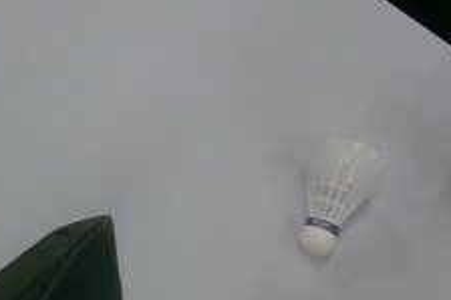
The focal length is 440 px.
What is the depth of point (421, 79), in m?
0.450
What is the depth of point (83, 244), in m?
0.081
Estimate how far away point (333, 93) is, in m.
0.401
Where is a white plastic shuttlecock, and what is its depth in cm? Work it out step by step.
Pixel: (345, 166)
Edges: (300, 235), (363, 144)
Apparent size = √((363 - 300)² + (235 - 144)²) = 111 px
True size ≈ 7.6 cm
Distance from the camera = focal length · true size / apparent size = 440 · 7.6 / 111 = 30.1 cm
